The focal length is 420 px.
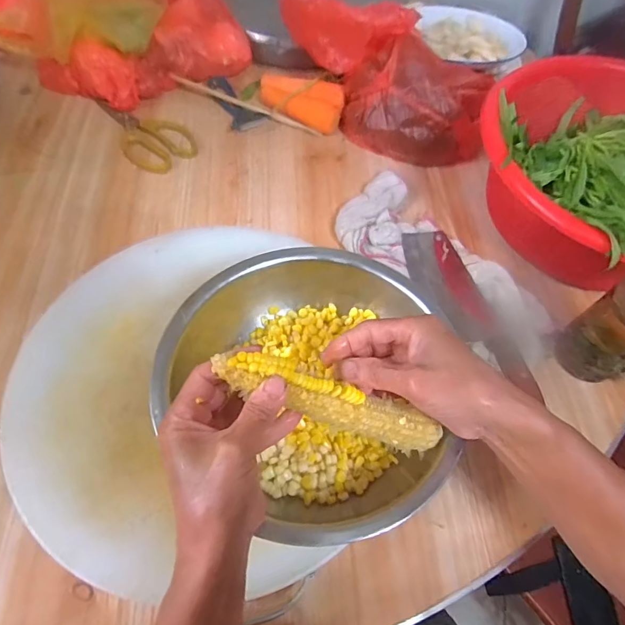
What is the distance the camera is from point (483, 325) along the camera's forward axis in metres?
0.52

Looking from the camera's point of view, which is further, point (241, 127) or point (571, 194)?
point (241, 127)

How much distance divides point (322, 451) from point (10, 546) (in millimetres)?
309

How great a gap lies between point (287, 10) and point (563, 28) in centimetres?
71.9

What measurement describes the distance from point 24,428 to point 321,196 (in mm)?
475

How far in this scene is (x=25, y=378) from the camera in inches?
17.26

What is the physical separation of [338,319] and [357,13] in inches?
17.24

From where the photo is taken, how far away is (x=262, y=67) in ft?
2.69

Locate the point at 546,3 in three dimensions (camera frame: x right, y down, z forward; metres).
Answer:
(0.528, -0.690, 1.007)

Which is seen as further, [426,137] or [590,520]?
[426,137]

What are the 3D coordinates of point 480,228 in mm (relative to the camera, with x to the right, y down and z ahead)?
(244, -121, 627)

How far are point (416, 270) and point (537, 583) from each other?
0.54 meters

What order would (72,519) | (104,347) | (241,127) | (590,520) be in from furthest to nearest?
(241,127) → (104,347) → (72,519) → (590,520)

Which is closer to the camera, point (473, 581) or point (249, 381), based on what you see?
point (249, 381)

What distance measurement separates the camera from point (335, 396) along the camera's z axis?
31.9 centimetres

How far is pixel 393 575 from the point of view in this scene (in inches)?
15.41

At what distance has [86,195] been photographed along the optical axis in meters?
0.63

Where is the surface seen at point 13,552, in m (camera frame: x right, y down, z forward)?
(-0.282, 0.226, 0.387)

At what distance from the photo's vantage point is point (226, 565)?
26.8cm

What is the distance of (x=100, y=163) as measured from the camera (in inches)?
26.07

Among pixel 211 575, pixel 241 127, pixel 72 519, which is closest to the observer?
pixel 211 575

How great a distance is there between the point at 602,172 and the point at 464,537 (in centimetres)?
42.3

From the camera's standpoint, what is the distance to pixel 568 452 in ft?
0.95
